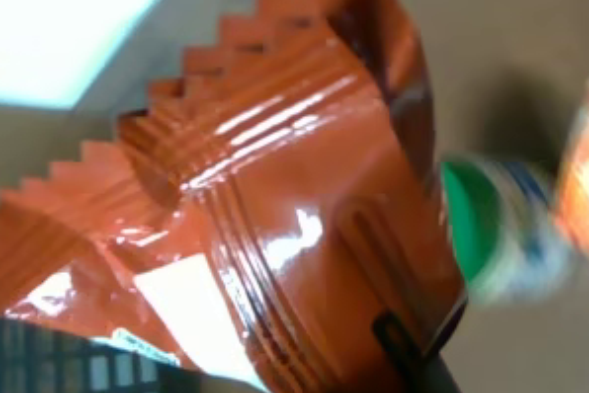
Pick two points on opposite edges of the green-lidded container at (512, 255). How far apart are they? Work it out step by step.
Physical span ≈ 6.7 cm
Edge pixels: (496, 161), (522, 301)
Span in pixels = √((522 − 496)² + (301 − 161)²) = 142 px
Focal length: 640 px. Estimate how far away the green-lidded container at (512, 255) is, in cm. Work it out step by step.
Depth = focal length × physical span / span in pixels = 640 × 6.7 / 142 = 30.2 cm
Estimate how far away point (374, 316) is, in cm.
7.5
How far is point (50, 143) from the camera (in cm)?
92.3
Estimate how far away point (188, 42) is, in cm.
68.3
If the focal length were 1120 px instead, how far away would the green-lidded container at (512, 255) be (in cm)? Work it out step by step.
Depth = focal length × physical span / span in pixels = 1120 × 6.7 / 142 = 52.8 cm
